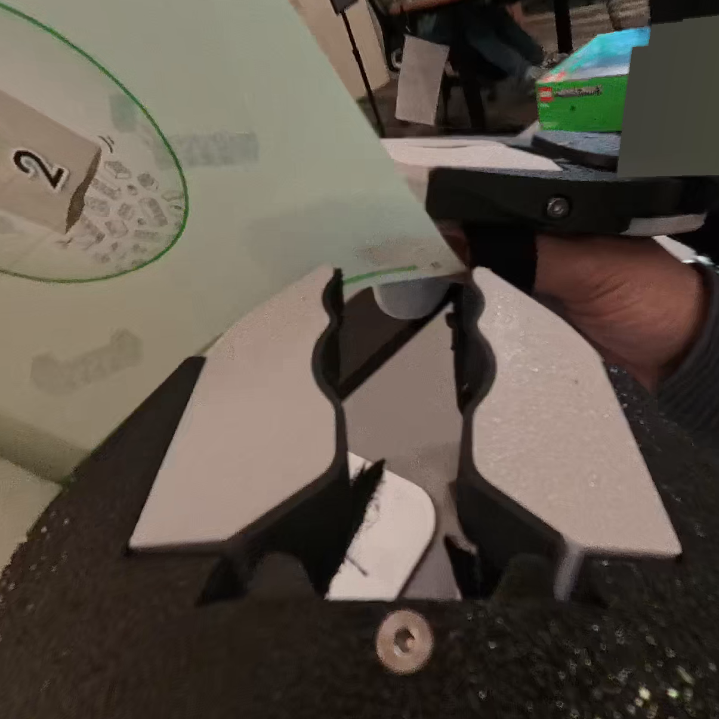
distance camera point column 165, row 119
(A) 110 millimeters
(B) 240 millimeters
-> (A) 110 millimeters
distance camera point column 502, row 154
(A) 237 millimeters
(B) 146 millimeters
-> (B) 146 millimeters
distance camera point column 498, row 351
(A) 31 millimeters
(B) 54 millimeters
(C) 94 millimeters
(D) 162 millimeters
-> (C) 94 millimeters
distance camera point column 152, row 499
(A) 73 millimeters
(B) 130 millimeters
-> (A) 73 millimeters
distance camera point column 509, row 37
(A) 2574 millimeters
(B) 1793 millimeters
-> (A) 2574 millimeters
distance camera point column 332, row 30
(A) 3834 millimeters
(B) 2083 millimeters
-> (A) 3834 millimeters
